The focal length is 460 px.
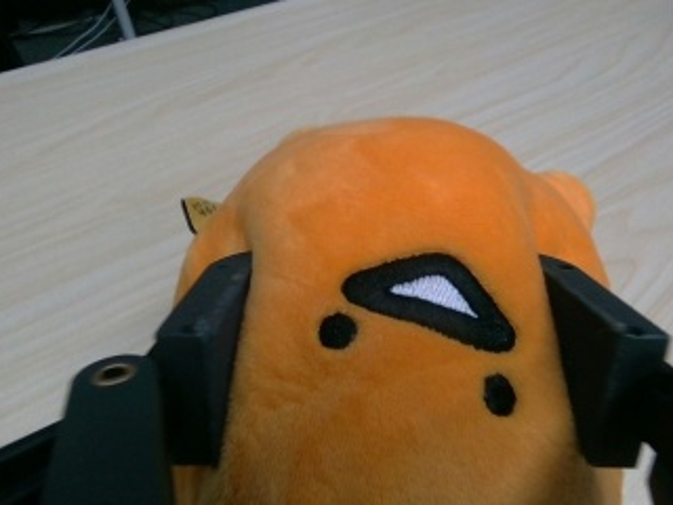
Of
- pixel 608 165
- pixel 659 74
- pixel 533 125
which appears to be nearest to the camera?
pixel 608 165

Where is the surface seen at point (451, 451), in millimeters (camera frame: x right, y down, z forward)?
(18, 31, 70)

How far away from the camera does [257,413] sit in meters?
0.075

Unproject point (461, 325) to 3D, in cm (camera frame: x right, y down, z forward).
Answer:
(2.1, 1.2, 7.8)

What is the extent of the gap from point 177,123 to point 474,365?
0.874ft

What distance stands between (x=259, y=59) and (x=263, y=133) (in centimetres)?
9.4

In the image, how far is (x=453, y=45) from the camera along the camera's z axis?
1.172ft

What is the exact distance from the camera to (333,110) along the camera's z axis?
0.298 meters

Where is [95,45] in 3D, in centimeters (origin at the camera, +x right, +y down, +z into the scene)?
(-91.5, -78.9, 174.7)

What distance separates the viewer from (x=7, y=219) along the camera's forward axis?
0.234 metres

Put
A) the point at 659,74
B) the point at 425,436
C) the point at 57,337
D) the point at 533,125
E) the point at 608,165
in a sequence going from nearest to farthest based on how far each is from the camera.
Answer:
1. the point at 425,436
2. the point at 57,337
3. the point at 608,165
4. the point at 533,125
5. the point at 659,74

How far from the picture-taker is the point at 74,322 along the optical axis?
194 mm

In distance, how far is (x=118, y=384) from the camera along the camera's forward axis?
61 millimetres

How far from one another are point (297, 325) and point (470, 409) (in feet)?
0.103

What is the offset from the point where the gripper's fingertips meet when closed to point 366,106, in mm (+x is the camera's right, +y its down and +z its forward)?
(8, -104, 187)

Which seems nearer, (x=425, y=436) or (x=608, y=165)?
(x=425, y=436)

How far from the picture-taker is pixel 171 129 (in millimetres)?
285

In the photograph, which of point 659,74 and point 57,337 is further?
point 659,74

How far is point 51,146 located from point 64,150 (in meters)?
0.010

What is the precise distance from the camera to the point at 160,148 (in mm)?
272

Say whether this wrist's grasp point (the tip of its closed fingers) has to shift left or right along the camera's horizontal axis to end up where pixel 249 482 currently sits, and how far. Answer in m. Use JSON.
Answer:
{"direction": "left", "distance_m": 0.026}

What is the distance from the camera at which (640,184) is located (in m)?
0.250

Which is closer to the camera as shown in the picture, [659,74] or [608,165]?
[608,165]

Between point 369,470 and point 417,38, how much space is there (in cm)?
36.5

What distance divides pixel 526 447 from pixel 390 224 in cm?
4.3

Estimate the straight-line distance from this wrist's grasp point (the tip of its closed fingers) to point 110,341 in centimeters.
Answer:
13.2

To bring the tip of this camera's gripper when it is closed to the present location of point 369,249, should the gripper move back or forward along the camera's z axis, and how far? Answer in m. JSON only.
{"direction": "back", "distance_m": 0.031}
